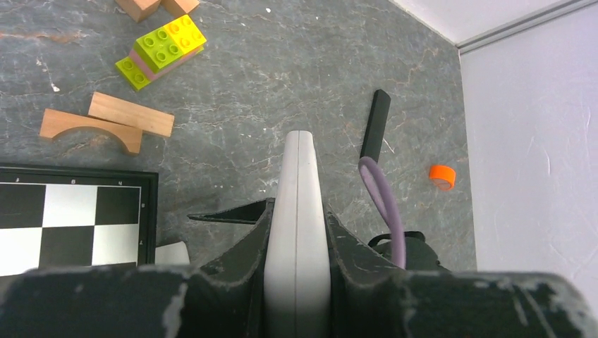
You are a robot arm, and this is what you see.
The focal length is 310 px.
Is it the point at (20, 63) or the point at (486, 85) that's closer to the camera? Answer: point at (20, 63)
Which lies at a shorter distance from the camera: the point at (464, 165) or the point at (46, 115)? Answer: point at (46, 115)
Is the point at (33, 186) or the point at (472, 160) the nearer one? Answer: point at (33, 186)
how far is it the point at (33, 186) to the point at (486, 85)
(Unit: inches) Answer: 37.9
